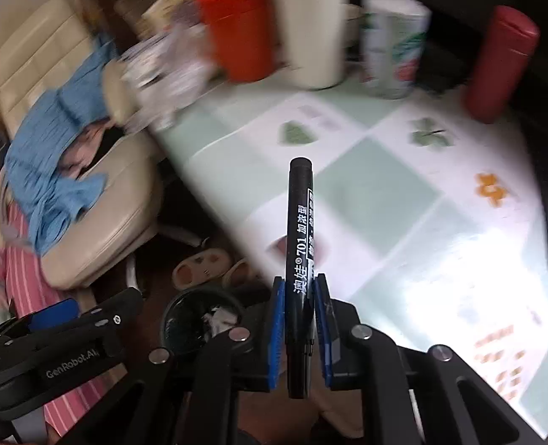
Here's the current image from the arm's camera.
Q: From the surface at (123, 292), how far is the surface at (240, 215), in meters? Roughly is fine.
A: ~0.12 m.
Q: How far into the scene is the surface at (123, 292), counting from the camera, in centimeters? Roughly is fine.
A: ~14 cm.
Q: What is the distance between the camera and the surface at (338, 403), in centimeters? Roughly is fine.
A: ~31 cm.
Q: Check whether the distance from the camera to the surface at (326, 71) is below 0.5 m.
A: Yes.
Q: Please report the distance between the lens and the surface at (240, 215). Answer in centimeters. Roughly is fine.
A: ~23 cm.
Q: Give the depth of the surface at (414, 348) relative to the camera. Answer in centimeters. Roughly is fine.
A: ~16 cm.
